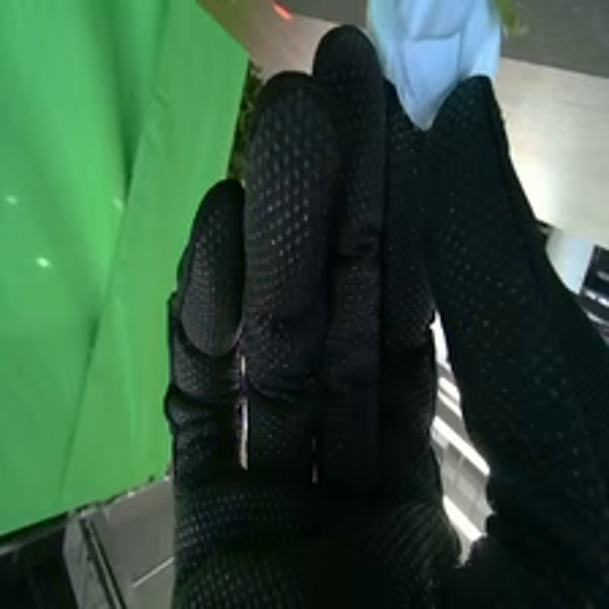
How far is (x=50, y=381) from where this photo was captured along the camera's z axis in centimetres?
95.2

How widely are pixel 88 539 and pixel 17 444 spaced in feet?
4.125

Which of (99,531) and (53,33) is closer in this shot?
(53,33)

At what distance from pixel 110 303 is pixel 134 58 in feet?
1.526

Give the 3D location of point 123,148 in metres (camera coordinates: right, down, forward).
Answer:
(-0.599, -0.283, 0.995)

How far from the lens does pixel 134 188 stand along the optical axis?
103.5cm

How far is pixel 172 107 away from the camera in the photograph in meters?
1.068

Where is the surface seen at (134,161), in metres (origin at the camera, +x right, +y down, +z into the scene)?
(-0.580, -0.265, 1.025)

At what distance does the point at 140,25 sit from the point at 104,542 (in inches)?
71.20

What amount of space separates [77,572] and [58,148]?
1.777 meters

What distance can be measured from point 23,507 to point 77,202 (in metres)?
0.553

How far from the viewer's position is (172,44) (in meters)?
1.036

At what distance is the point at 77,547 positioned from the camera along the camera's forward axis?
1.929m

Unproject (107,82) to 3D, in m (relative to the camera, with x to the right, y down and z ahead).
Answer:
(-0.608, -0.375, 0.924)

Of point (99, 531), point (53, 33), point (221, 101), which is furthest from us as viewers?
point (99, 531)

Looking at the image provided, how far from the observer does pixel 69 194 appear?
0.908m

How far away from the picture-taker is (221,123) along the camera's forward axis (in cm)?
120.5

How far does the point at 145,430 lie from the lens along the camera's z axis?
1.255m

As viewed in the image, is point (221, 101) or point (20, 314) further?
point (221, 101)

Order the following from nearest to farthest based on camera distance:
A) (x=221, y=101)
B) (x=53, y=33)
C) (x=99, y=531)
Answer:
(x=53, y=33), (x=221, y=101), (x=99, y=531)

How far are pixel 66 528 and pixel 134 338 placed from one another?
1.482 metres

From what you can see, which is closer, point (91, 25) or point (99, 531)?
point (91, 25)

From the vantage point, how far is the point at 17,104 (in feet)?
2.570
